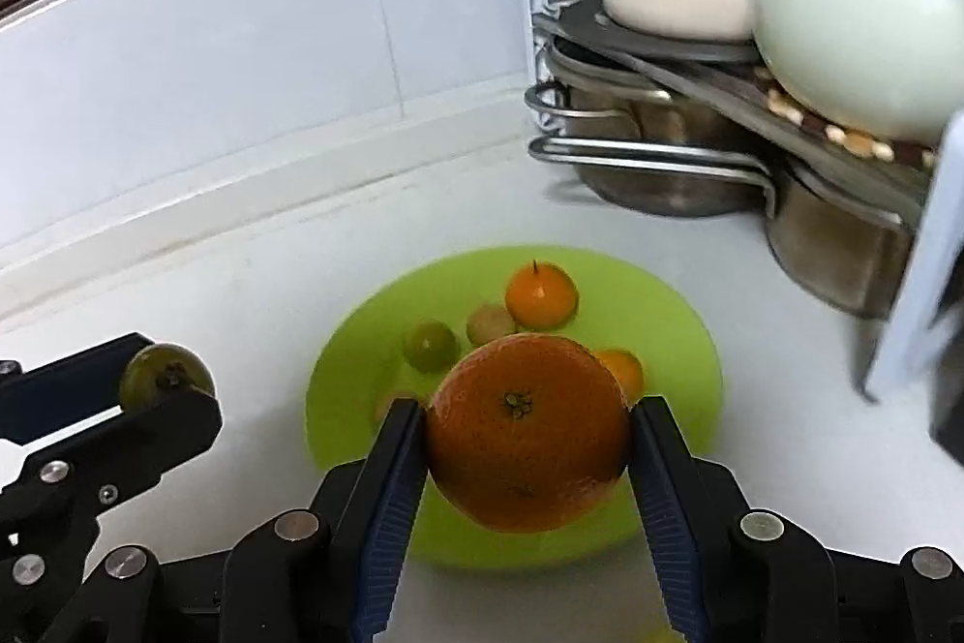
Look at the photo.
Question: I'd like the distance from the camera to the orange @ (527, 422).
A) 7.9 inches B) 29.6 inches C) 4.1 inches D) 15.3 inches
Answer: C

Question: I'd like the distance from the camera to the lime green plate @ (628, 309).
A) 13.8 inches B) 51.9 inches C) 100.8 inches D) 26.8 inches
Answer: A

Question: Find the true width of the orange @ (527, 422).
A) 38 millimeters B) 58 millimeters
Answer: A

